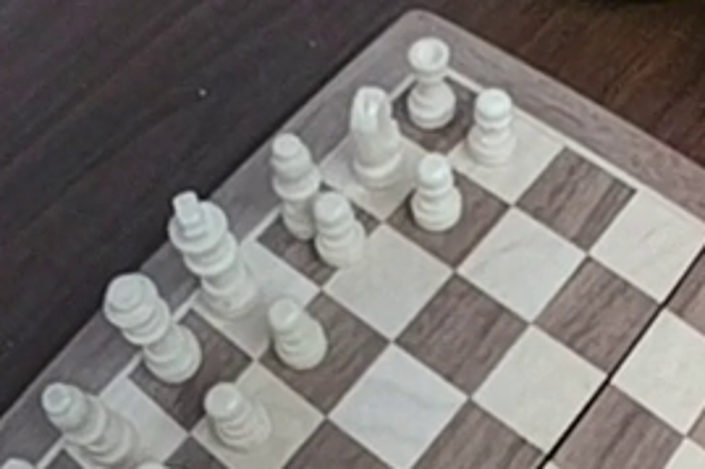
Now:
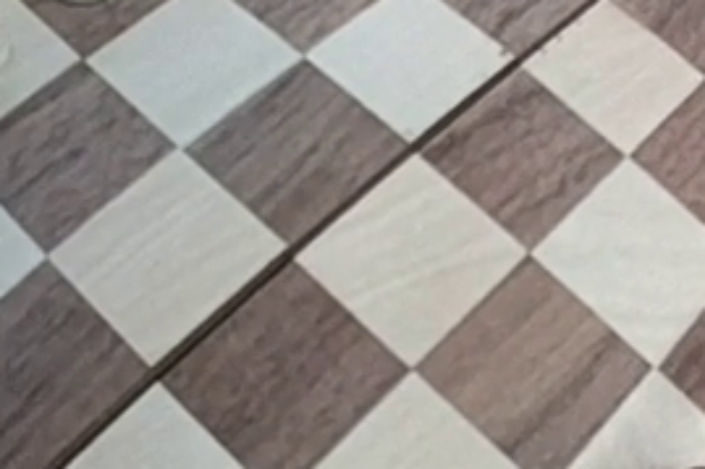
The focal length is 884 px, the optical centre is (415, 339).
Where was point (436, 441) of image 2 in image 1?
out of view
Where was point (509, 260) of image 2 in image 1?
out of view
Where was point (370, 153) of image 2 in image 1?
out of view
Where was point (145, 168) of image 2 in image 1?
out of view
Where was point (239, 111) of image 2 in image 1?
out of view
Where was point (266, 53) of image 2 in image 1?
out of view
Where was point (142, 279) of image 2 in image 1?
out of view
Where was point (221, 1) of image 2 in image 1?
out of view
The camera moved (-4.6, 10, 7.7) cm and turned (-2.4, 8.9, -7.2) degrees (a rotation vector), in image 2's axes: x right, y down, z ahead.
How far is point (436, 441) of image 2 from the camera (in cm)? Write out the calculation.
Same point in image 1: out of view, so can't triangulate
Estimated depth ~ 14.0 cm
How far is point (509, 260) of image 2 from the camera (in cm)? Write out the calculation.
Same point in image 1: out of view, so can't triangulate
Estimated depth ~ 15.3 cm
